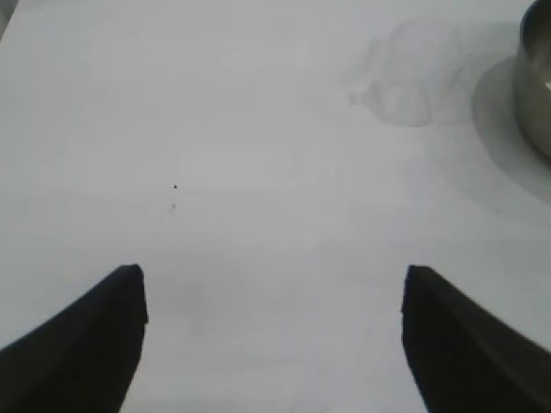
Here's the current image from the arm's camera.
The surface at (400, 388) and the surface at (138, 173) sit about 26.8 cm from each other.
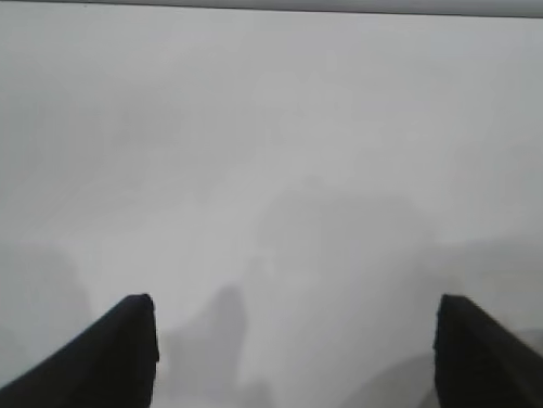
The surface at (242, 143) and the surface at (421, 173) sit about 10.7 cm from each other.
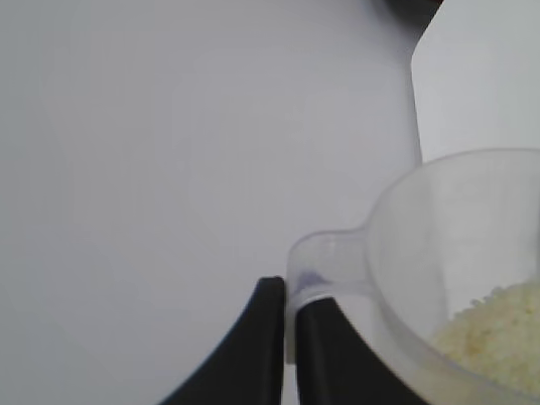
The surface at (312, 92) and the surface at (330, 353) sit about 64.2 cm from each other.
